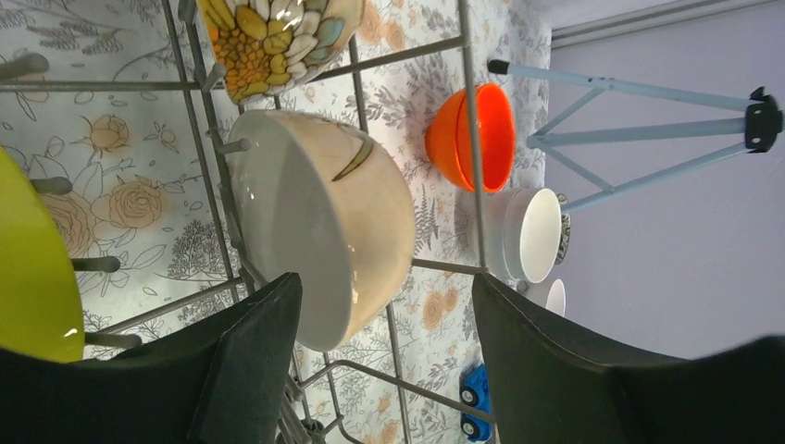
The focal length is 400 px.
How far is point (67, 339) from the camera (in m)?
0.108
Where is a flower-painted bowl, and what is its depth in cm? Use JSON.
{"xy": [279, 39], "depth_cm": 14.1}
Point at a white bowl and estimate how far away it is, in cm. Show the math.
Location: (532, 226)
Edge pixels: (528, 280), (536, 189)
Apparent size = sqrt((536 - 528)^2 + (280 - 189)^2) = 91 px
Physical size: about 11.1 cm
Distance = focal length * physical size / apparent size = 400 * 11.1 / 91 = 48.8 cm
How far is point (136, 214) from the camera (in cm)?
22.2
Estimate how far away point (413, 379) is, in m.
0.447
